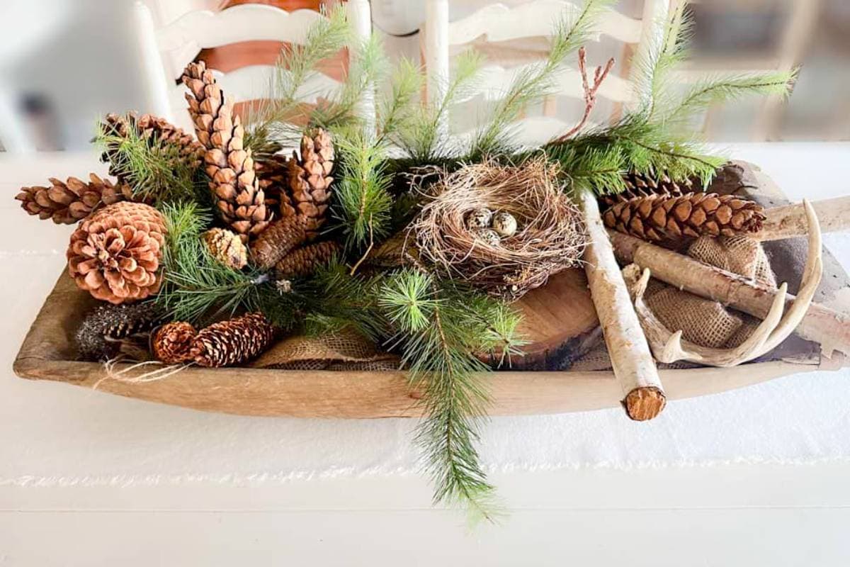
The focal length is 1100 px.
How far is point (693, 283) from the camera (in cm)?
102.7
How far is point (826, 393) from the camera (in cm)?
106.5
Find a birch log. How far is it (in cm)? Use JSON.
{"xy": [620, 322], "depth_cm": 94.9}
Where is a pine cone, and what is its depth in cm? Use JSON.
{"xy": [225, 154], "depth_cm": 98.6}
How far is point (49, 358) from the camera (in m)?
0.969
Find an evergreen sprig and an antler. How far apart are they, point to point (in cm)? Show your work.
Evergreen sprig: pixel (450, 375), depth ≈ 92.6 cm
Antler: pixel (757, 338), depth ≈ 91.8 cm
Difference in the image plane ≈ 25.8 cm
Depth difference = 92.6 − 91.8 = 0.8 cm
Straight-line distance = √(difference in the image plane² + depth difference²) = √(25.8² + 0.8²) = 25.8 cm
